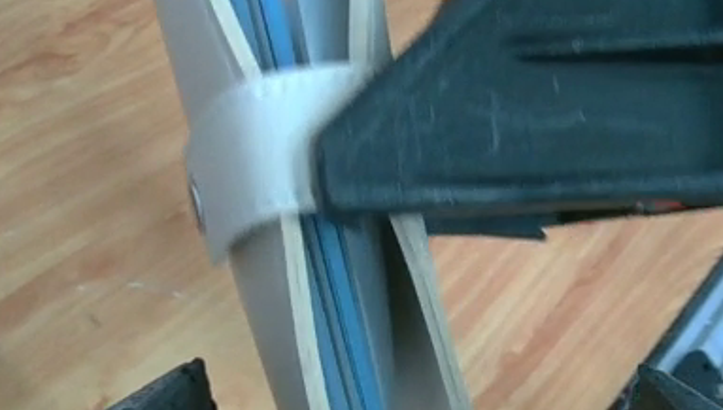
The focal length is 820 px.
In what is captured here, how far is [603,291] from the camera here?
56.5 centimetres

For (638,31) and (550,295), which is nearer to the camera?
(638,31)

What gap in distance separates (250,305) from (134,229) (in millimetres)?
311

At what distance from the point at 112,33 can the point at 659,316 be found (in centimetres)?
41.2

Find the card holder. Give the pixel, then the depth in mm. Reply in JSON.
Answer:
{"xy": [301, 205], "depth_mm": 123}

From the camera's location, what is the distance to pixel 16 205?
40.5 cm

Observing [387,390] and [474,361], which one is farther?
[474,361]

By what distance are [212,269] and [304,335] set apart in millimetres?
322

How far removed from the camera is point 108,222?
16.62 inches

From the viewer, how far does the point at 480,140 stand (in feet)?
0.402

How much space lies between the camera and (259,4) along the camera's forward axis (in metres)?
0.132

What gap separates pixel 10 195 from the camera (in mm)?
406

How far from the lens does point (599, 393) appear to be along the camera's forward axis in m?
0.528

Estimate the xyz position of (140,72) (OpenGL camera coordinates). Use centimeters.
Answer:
(-11.8, 7.0, -46.2)

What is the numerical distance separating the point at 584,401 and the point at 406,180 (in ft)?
1.460

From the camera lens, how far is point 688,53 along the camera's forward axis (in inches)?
4.99

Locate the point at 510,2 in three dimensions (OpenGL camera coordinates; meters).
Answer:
(0.023, 0.030, -0.125)

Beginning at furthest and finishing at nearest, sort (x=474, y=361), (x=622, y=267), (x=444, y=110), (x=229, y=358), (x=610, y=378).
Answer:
1. (x=622, y=267)
2. (x=610, y=378)
3. (x=474, y=361)
4. (x=229, y=358)
5. (x=444, y=110)
